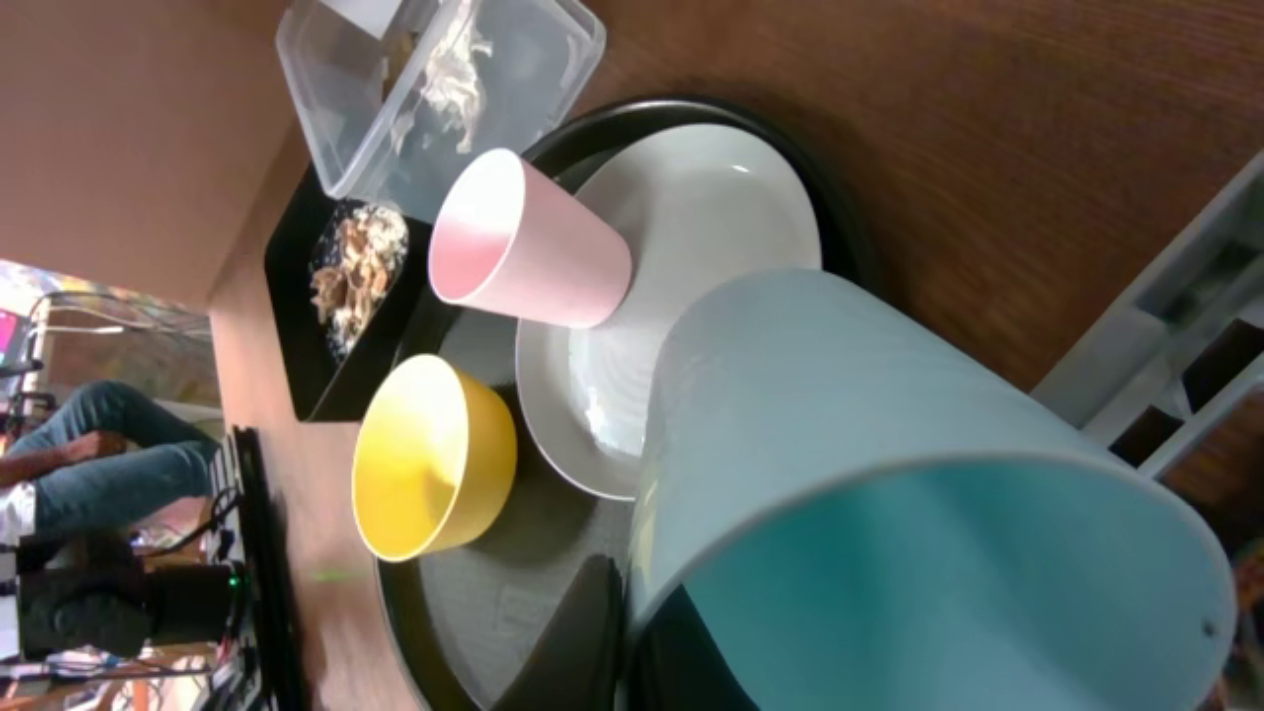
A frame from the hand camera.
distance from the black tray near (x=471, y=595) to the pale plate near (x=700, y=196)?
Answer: 0.263 m
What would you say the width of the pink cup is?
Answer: 0.068 m
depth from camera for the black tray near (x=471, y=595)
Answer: 0.378 m
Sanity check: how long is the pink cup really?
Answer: 0.102 m
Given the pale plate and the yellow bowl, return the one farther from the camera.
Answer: the yellow bowl
